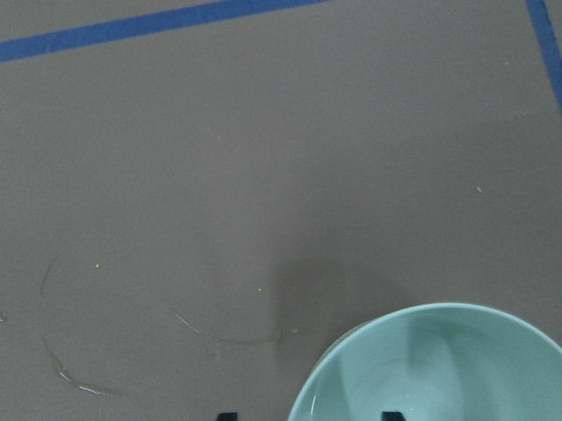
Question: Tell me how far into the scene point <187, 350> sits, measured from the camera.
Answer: Approximately 18.7 cm.

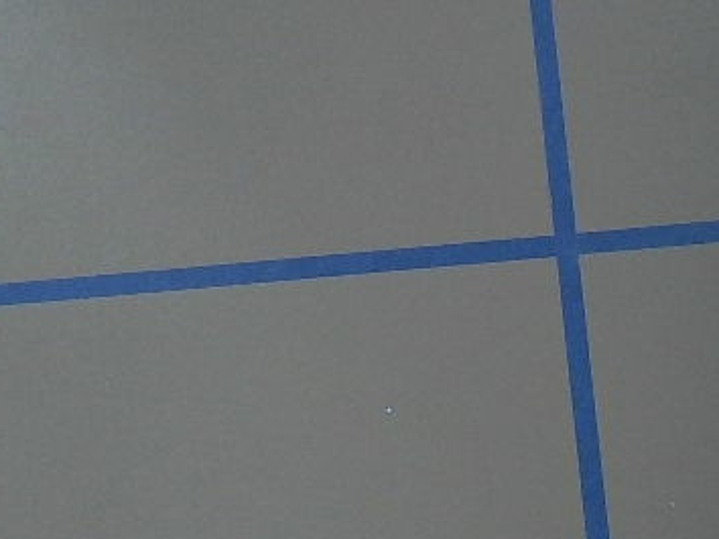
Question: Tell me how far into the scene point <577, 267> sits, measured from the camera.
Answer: Approximately 42.2 cm.

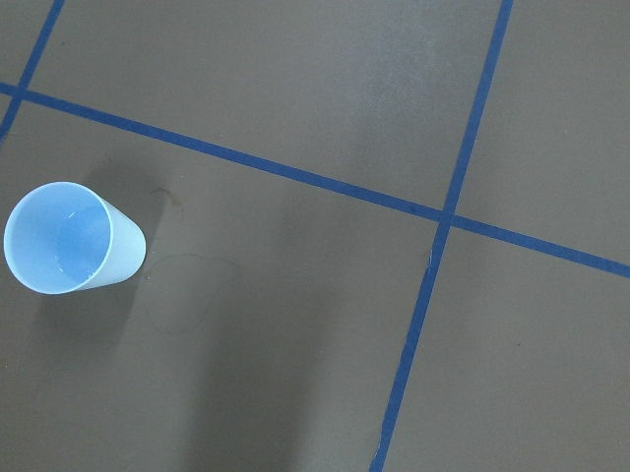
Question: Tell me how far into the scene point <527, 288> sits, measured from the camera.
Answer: Approximately 37.8 cm.

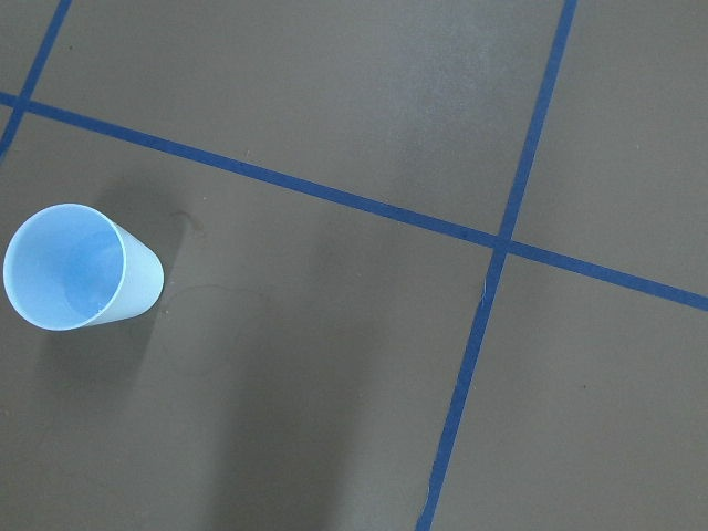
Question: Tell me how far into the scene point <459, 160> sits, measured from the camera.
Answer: Approximately 39.6 cm.

